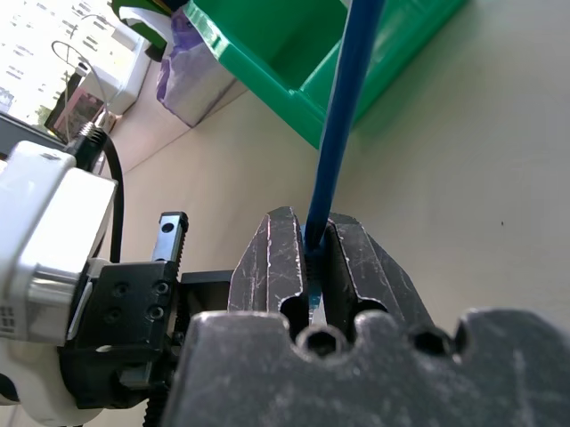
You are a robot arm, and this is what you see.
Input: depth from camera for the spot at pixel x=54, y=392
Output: About 10.7 cm.
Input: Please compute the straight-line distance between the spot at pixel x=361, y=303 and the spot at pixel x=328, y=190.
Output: Looks like 2.5 cm.
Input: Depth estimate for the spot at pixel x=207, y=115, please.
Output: The spot at pixel x=207, y=115 sits about 35.7 cm away.
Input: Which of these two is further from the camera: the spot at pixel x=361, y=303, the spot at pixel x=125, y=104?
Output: The spot at pixel x=125, y=104 is more distant.
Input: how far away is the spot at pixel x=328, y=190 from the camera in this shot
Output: That's 7.7 cm.
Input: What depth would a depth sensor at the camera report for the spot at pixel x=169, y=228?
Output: Roughly 15.2 cm from the viewpoint.
